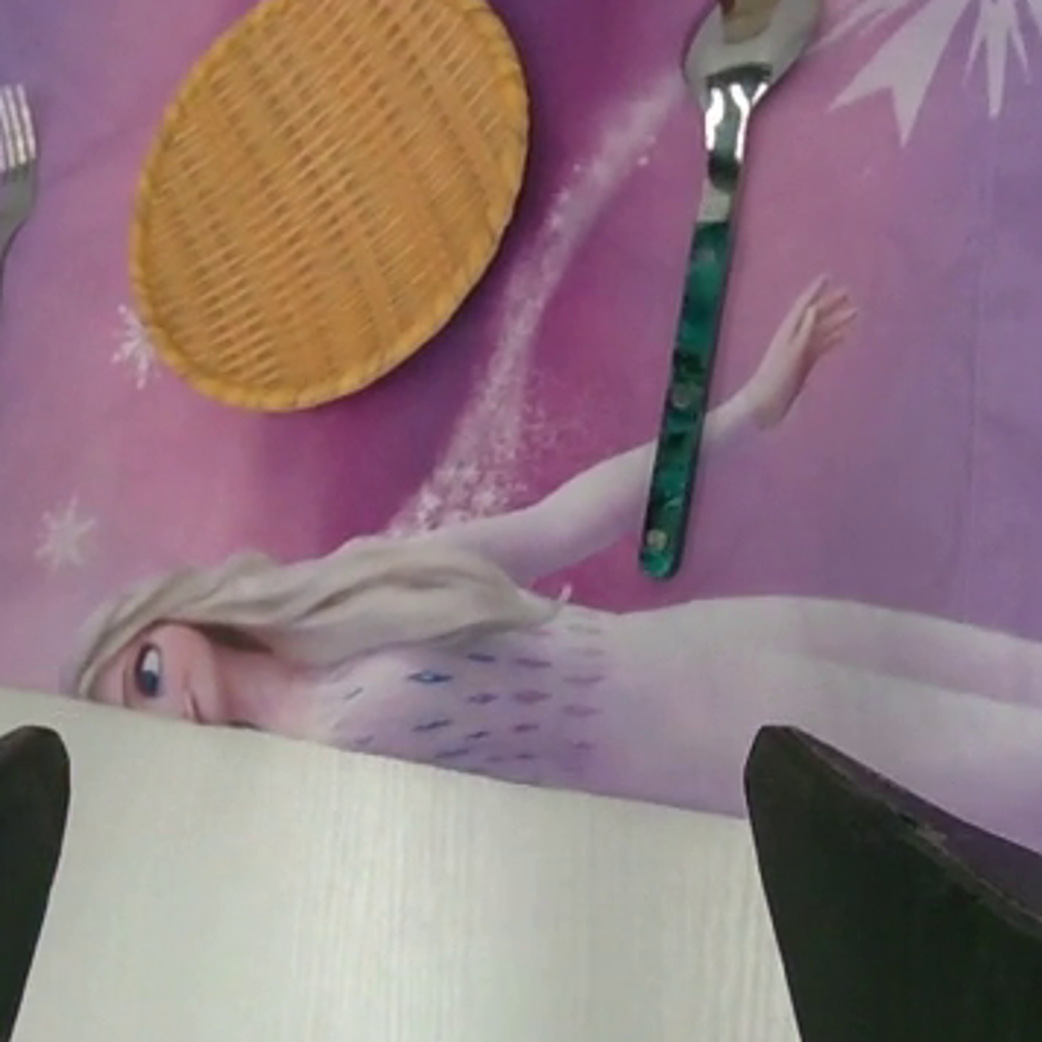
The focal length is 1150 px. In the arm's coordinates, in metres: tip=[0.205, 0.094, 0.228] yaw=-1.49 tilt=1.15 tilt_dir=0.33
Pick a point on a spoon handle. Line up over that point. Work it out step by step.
Spoon handle: pixel (730, 100)
Going straight down, the gripper lands at: (768, 795)
Gap right in the picture ≈ 0.003 m
Gap up in the picture ≈ 0.221 m
Picture right, in the arm's axes = (cos(yaw), sin(yaw)) = (cos(-1.49), sin(-1.49)) = (0.081, -0.997)
Picture up, in the arm's axes = (-sin(yaw), cos(yaw)) = (0.997, 0.081)
Move = gap right × picture right + gap up × picture up = 0.003 × (0.081, -0.997) + 0.221 × (0.997, 0.081) = (0.221, 0.015) m
New position = tip + move = (0.205, 0.094) + (0.221, 0.015) = (0.426, 0.109) m
Distance to move = √(0.221² + 0.015²) = 0.222 m
Already lined up (within 0.02 m)? 0.222 ≥ 0.02, so no
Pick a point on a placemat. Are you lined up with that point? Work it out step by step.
Placemat: pixel (390, 575)
Going straight down, the gripper lands at: (768, 795)
Gap right in the picture ≈ -0.126 m
Gap up in the picture ≈ 0.078 m
Picture right, in the arm's axes = (cos(yaw), sin(yaw)) = (cos(-1.49), sin(-1.49)) = (0.081, -0.997)
Picture up, in the arm's axes = (-sin(yaw), cos(yaw)) = (0.997, 0.081)
Move = gap right × picture right + gap up × picture up = -0.126 × (0.081, -0.997) + 0.078 × (0.997, 0.081) = (0.068, 0.132) m
New position = tip + move = (0.205, 0.094) + (0.068, 0.132) = (0.273, 0.226) m
Distance to move = √(0.068² + 0.132²) = 0.148 m
Lined up (within 0.02 m)? 0.148 ≥ 0.02, so no
